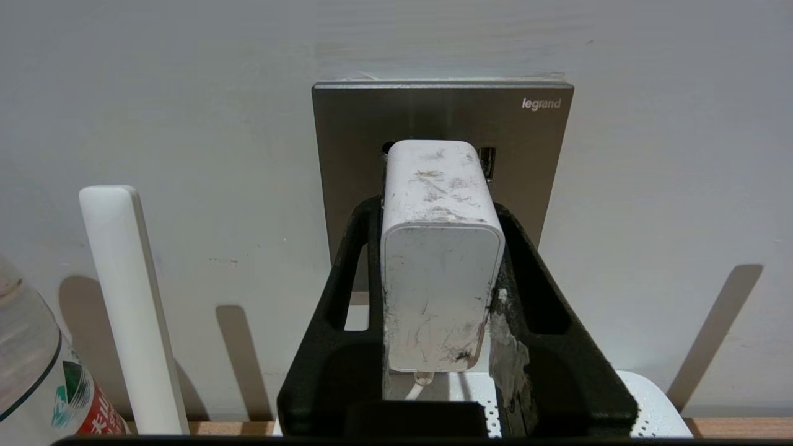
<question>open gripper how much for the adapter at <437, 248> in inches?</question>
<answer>1.2 inches</answer>
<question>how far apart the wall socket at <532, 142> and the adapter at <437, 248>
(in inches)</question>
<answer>2.6 inches</answer>
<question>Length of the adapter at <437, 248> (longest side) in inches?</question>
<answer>2.8 inches</answer>
